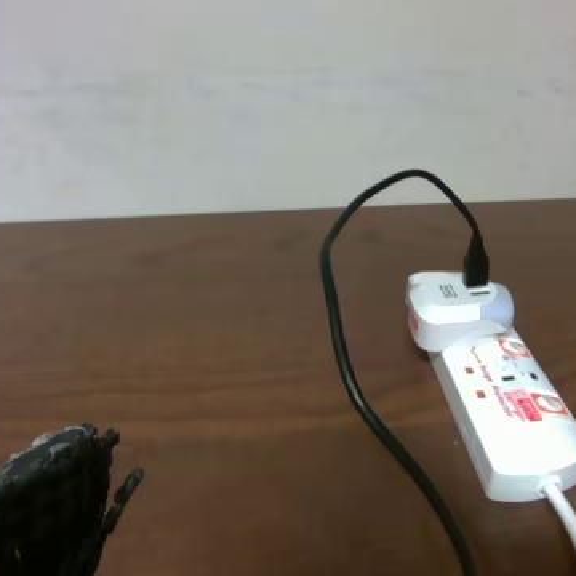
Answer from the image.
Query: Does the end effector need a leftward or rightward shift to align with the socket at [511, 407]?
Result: Right
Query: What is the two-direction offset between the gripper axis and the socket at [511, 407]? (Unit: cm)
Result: Right by 8.6 cm, down by 11.6 cm
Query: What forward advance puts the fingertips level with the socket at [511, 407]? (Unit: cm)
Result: Approximately 17.1 cm
